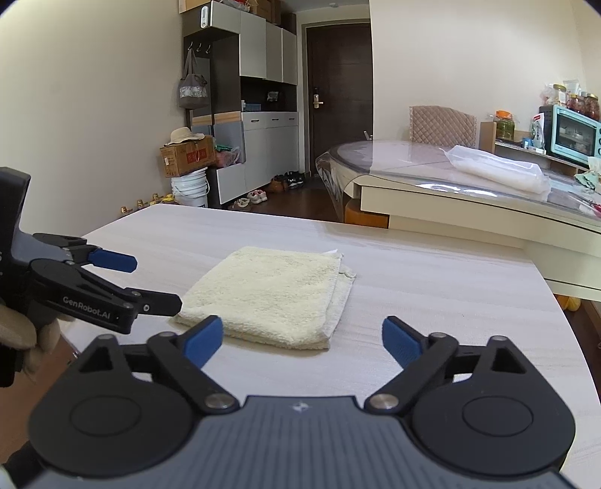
Compared with the towel at <286, 299>, is the cardboard box at <182, 158> the object that calls for a narrower grip from the robot hand?
A) yes
B) no
B)
If the photo were rotated a quarter turn clockwise, would the cardboard box at <182, 158> end up nearer the bottom or top?
A) bottom
B) top
B)
To make the centring error on the cardboard box at <182, 158> worse, should the camera be rotated left or right?
A) left
B) right
B)
